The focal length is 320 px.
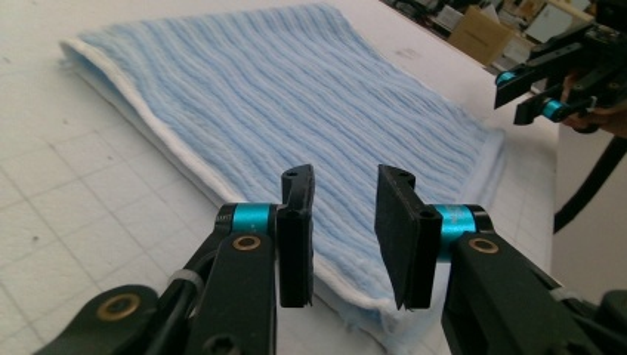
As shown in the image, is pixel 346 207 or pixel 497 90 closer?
pixel 346 207

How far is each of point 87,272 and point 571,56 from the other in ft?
1.266

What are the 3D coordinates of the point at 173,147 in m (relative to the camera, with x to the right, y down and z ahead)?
(-0.075, -0.016, 0.171)

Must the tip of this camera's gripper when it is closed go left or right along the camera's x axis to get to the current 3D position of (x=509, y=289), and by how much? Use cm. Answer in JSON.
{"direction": "right", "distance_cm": 2.5}

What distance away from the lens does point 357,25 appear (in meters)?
0.423

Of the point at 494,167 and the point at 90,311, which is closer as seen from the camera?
the point at 90,311

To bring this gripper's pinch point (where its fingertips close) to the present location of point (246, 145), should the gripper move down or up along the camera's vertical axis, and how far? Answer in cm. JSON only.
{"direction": "up", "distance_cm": 2.6}

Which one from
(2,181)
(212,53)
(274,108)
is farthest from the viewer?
(212,53)

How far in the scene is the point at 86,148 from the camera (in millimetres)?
152

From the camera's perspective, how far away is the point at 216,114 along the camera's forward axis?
20.2cm

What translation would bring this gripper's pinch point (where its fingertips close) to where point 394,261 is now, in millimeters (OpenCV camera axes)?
(13, 16, -23)

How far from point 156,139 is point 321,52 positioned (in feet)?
0.673

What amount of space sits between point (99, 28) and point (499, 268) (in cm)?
27.0

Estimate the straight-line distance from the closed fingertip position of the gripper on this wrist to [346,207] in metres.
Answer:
0.075

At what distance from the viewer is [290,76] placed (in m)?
0.268

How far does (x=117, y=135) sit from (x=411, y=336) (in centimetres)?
17.5

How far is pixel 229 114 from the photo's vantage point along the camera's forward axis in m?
0.207

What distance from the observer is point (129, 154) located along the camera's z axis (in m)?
0.159

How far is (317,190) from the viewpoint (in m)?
0.188

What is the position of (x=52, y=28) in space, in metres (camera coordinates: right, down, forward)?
(-0.167, -0.095, 0.203)

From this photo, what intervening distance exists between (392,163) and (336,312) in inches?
4.93

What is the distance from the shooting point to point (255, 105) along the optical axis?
222 millimetres

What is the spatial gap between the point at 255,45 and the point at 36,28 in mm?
149

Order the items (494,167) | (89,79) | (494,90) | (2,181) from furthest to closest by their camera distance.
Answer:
(494,90), (494,167), (89,79), (2,181)

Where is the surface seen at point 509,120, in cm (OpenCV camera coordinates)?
(23.5, -6.8, 38.4)

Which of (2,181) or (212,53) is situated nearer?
(2,181)

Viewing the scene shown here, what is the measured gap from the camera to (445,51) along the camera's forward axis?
0.491m
